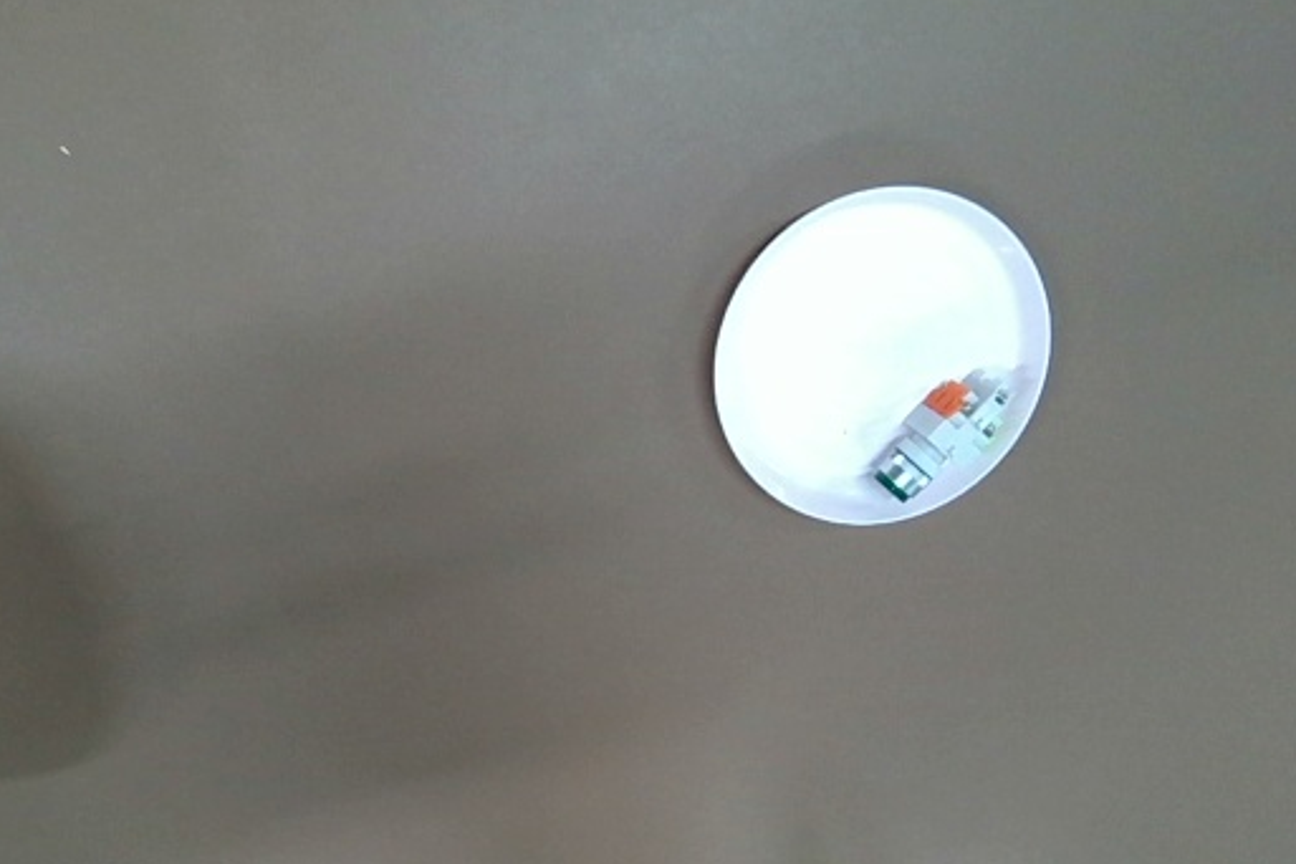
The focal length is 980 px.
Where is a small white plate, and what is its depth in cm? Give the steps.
Location: (900, 289)
Endpoints: (756, 481), (1006, 231)
Span in the image = sqrt((1006 - 756)**2 + (481 - 231)**2) = 354 px
Physical span ~ 18.5 cm
Depth = focal length * physical span / span in the image = 980 * 18.5 / 354 = 51.2 cm
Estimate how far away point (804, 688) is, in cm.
62.5
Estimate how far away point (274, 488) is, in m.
0.568
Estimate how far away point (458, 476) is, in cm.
56.8
